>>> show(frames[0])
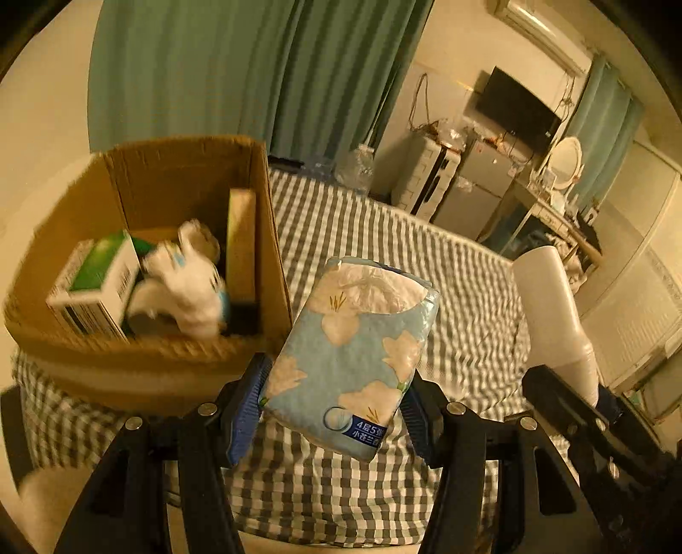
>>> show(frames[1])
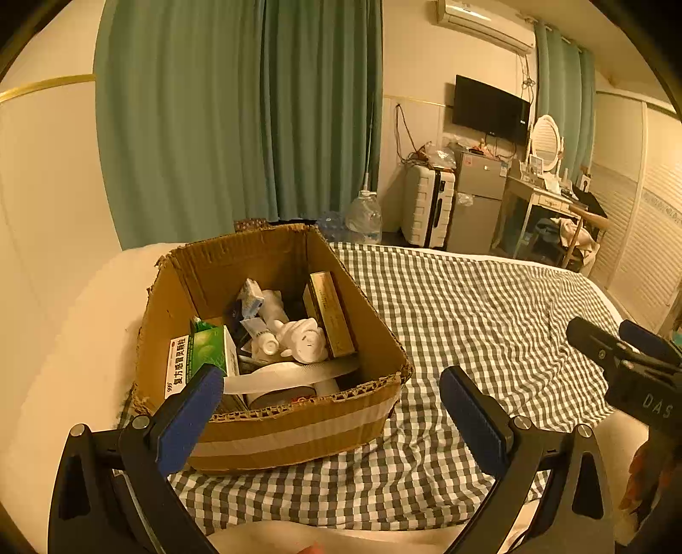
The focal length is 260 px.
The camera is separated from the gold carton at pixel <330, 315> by 28.7 cm.
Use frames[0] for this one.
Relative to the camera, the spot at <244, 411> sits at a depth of 7.7 cm.
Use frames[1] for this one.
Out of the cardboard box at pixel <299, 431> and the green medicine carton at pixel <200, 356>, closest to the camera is the cardboard box.
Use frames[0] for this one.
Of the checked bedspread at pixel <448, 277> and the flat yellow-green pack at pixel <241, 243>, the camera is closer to the flat yellow-green pack.
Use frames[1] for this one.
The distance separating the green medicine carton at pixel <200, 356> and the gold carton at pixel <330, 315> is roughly 14.5 cm.
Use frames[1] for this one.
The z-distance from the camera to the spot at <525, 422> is 6.0 cm.
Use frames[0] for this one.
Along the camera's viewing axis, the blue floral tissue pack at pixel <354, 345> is 9.3 cm out.
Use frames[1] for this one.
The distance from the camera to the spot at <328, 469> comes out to 23.0 cm.
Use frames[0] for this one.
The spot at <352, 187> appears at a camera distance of 145.9 cm.
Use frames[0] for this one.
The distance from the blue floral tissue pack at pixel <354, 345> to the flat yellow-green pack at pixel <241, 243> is 15.7 cm.
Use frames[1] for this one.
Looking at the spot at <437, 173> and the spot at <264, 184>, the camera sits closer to the spot at <437, 173>.
